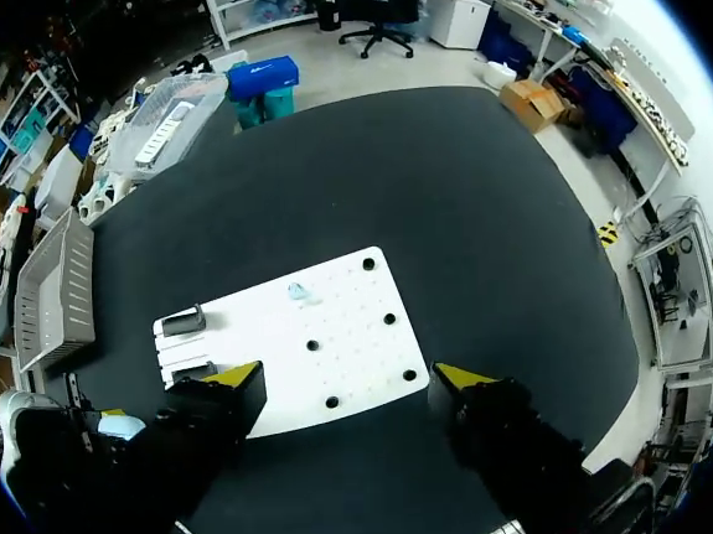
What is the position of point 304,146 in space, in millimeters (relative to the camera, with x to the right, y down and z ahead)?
(-74, -173, 342)

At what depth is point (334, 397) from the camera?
9.25 inches

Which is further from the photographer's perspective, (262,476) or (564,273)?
(564,273)

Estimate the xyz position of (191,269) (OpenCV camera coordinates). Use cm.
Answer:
(-20.9, 0.3, 28.5)

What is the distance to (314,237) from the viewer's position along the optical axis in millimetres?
297

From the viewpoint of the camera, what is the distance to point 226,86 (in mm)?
555

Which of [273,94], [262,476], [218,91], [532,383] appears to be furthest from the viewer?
[273,94]

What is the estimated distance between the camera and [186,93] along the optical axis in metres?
0.534

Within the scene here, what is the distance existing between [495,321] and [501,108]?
41.8 cm

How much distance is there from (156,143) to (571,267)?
3.125 feet

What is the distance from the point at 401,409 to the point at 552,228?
0.327 meters

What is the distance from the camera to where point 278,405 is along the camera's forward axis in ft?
0.758

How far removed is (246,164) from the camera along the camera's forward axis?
0.335 m

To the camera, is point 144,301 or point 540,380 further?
point 144,301

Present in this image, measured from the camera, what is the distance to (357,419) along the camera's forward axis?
0.770ft

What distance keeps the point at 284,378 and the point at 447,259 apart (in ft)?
0.724

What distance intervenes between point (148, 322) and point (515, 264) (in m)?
0.486

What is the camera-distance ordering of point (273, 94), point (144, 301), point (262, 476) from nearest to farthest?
point (262, 476) → point (144, 301) → point (273, 94)

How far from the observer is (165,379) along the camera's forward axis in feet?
0.761

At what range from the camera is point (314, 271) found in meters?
0.275

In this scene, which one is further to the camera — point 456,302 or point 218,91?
point 218,91

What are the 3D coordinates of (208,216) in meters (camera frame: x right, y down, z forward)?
(-0.198, -0.069, 0.308)

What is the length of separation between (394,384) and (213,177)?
1.192 ft
